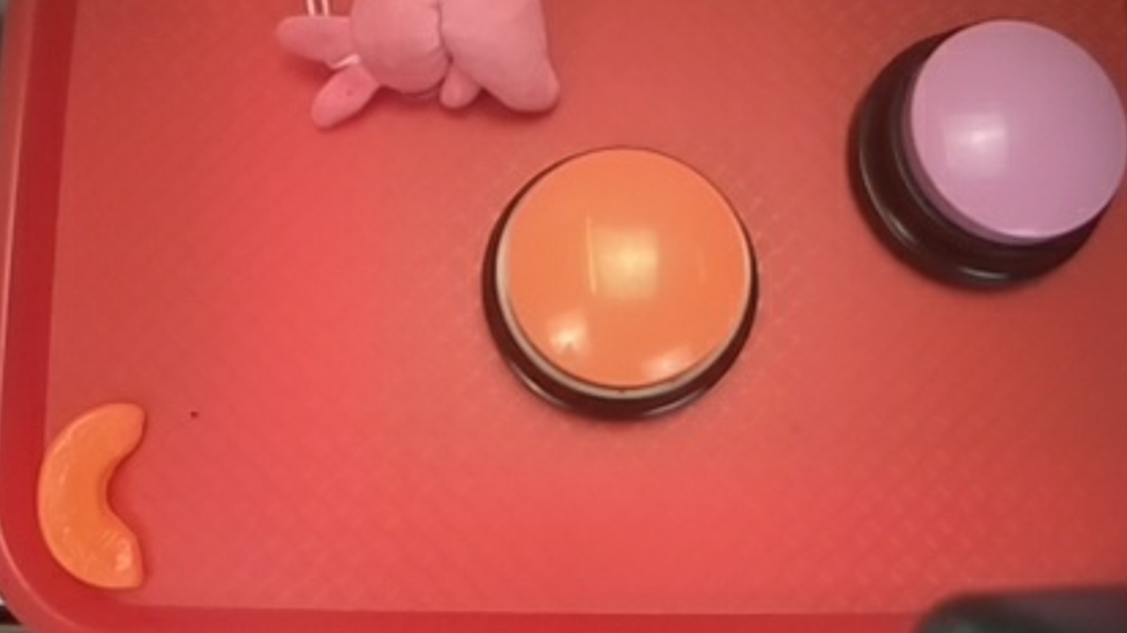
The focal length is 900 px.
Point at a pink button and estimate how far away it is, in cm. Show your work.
Location: (1016, 129)
Edge pixels: (977, 27), (1056, 236)
Apparent size = √((1056 − 977)² + (236 − 27)²) = 223 px
True size ≈ 7.0 cm
Distance from the camera = focal length × true size ÷ apparent size = 900 × 7.0 ÷ 223 = 28.3 cm
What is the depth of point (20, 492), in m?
0.28
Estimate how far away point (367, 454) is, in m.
0.29
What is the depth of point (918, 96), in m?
0.27
